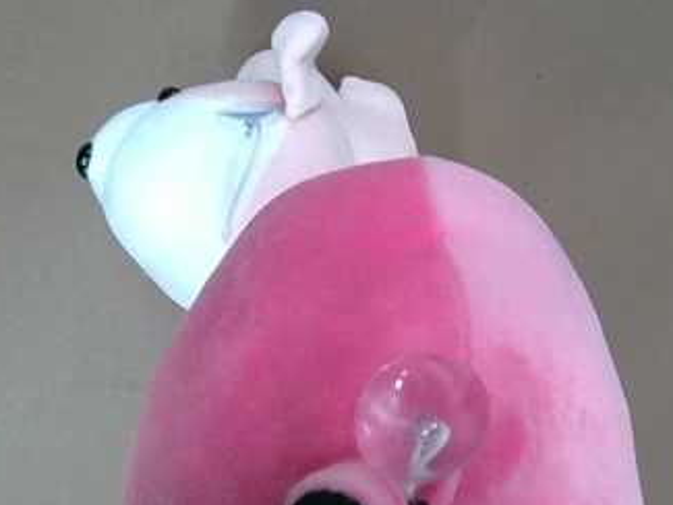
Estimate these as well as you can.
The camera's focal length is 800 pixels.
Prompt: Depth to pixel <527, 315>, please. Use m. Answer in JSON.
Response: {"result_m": 0.192}

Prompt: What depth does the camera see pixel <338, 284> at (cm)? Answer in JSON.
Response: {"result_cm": 19.3}

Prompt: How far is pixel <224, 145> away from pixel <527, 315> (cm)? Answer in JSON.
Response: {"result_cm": 15.3}

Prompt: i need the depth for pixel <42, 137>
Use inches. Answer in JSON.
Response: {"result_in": 18.6}

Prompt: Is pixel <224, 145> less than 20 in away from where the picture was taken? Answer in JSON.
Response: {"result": true}

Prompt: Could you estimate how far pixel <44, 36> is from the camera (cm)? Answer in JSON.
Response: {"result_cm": 45.2}

